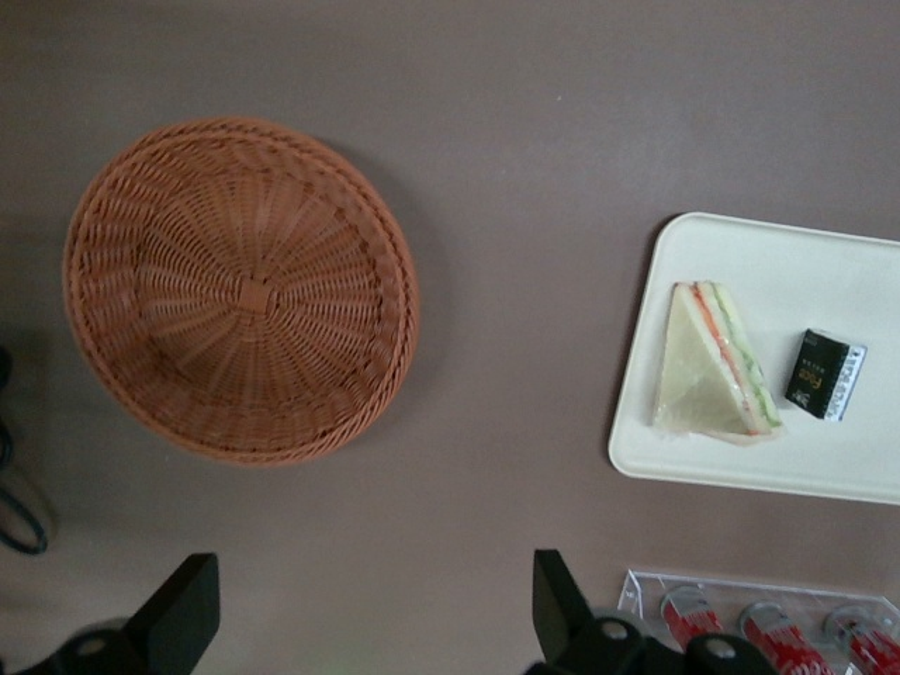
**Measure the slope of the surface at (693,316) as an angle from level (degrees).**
around 2 degrees

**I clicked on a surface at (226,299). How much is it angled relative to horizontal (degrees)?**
around 2 degrees

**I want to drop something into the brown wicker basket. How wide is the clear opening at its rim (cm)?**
around 27.2cm

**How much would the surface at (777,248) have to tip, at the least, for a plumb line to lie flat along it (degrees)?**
around 89 degrees

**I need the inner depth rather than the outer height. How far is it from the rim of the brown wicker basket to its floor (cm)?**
around 4.6cm

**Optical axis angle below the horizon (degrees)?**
around 74 degrees

